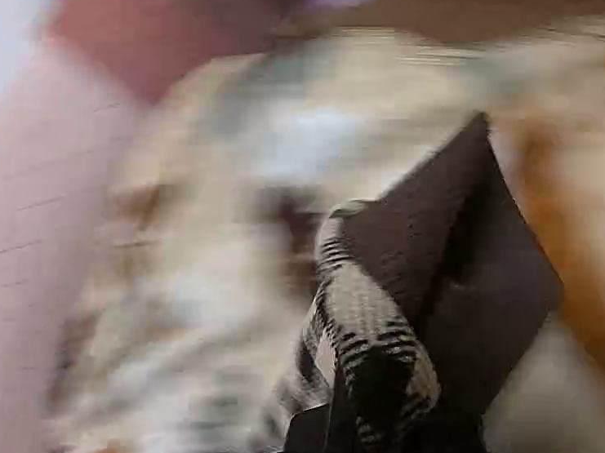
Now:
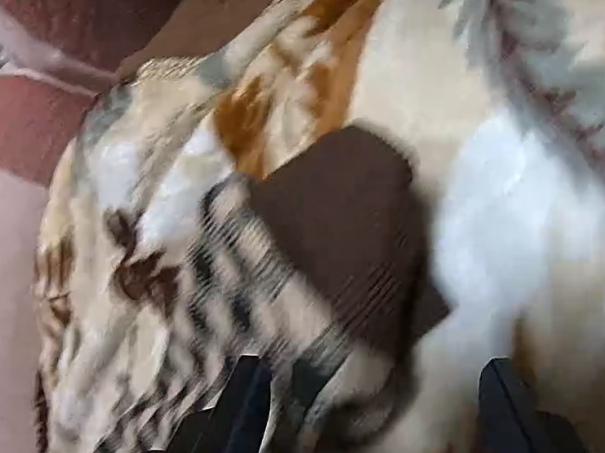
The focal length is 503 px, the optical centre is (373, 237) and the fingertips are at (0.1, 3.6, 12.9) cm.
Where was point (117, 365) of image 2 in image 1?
[230, 356]
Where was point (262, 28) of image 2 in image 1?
[558, 58]
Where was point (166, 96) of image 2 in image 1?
[414, 82]
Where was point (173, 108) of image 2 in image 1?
[422, 99]
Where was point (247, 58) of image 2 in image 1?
[545, 83]
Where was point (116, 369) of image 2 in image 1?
[228, 359]
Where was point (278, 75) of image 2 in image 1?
[596, 123]
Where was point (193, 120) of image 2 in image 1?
[442, 121]
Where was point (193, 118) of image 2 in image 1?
[441, 119]
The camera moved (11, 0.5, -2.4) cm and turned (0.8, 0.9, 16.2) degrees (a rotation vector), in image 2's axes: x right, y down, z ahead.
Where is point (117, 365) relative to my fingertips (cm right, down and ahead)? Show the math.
Match in image 1: (230, 356)
Lens distortion: too large to triangulate
Depth ~ 30.7 cm
Right of the camera ~ -17.7 cm
Down from the camera ~ 8.9 cm
Offset = (right, down, depth) - fingertips = (-17.7, 8.9, 30.7) - (0.1, 3.6, 12.9) = (-17.8, 5.3, 17.8) cm
Between the fingers? no
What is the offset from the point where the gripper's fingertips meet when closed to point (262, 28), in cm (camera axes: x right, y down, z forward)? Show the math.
Match in image 1: (558, 58)
Lens distortion: too large to triangulate
Depth ~ 22.5 cm
Right of the camera ~ -5.4 cm
Down from the camera ~ -10.1 cm
Offset = (right, down, depth) - fingertips = (-5.4, -10.1, 22.5) - (0.1, 3.6, 12.9) = (-5.5, -13.7, 9.6) cm
Between the fingers? no
